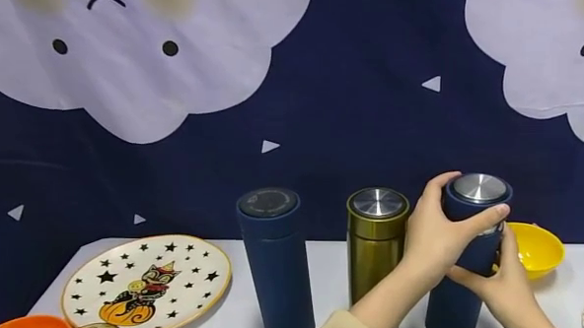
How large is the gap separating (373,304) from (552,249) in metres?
0.37

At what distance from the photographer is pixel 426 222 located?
41.2 centimetres

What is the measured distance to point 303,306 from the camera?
1.803 feet

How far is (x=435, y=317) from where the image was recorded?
0.53 metres

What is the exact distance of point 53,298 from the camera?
64.9 cm

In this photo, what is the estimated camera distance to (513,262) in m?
0.44

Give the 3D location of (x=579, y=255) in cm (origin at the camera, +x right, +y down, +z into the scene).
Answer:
(44.0, 15.0, 64.6)

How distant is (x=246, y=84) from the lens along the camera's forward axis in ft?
1.98

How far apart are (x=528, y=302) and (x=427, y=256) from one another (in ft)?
0.44

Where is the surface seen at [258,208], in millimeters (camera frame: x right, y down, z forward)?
(-31, 48, 458)

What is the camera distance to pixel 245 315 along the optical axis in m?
0.60

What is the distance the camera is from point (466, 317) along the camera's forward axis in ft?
1.72

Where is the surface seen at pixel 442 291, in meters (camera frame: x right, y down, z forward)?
(0.181, 0.168, 0.522)

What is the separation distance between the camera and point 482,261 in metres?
0.45
